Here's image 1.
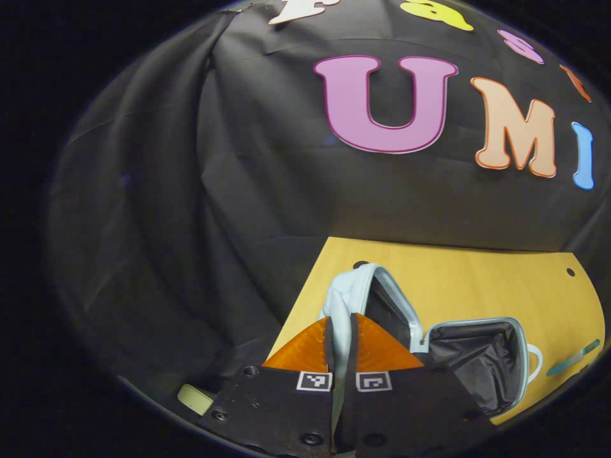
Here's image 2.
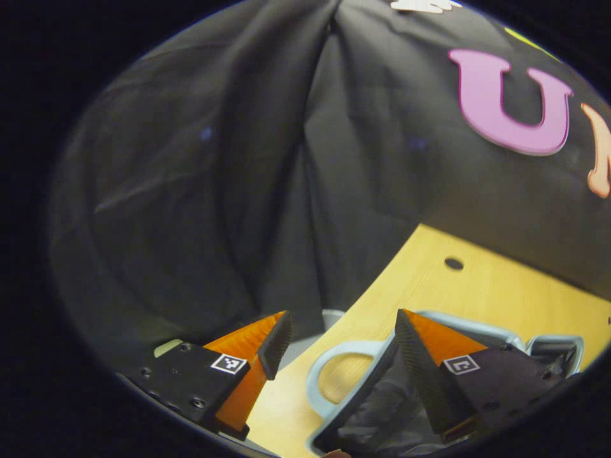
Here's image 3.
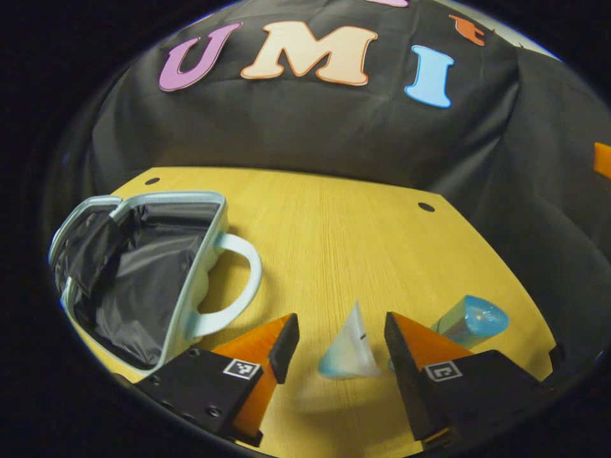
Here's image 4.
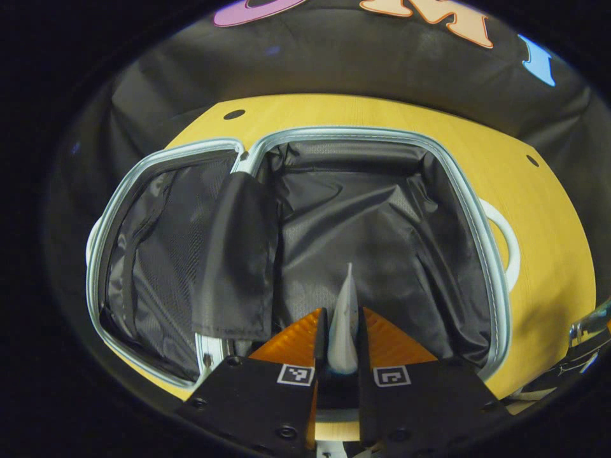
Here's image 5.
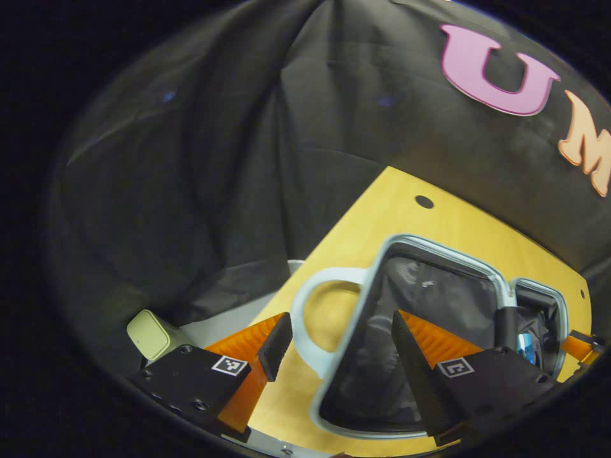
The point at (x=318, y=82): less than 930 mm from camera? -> yes
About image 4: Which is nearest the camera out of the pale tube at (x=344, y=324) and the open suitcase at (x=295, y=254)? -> the pale tube
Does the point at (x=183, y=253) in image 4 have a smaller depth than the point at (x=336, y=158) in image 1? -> yes
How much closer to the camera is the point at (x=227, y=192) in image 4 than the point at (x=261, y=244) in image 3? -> 151 mm
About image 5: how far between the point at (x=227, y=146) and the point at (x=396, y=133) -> roughly 488 mm
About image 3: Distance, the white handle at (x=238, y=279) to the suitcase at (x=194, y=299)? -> roughly 91 mm
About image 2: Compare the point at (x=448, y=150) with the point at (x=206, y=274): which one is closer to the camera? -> the point at (x=448, y=150)
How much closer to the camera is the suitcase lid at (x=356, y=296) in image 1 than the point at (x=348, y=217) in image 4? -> 64 mm
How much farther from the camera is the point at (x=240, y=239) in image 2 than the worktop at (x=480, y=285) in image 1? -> 307 mm
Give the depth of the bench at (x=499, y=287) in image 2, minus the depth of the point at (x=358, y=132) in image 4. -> 90 mm
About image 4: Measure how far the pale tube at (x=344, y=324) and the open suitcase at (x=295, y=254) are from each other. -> roughly 110 mm
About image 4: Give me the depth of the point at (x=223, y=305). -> roughly 127 mm
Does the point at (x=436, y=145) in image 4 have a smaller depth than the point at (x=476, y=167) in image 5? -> yes
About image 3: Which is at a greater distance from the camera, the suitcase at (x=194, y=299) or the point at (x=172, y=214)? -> the point at (x=172, y=214)
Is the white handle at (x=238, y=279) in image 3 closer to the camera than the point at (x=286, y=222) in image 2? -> yes
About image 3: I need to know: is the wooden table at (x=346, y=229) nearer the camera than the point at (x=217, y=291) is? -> no
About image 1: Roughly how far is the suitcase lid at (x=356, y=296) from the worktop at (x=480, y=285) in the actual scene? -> roughly 491 mm
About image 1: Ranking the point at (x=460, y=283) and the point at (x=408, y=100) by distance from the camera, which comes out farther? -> the point at (x=460, y=283)
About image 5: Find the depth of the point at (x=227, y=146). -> roughly 525 mm
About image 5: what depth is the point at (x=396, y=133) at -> roughly 475 mm
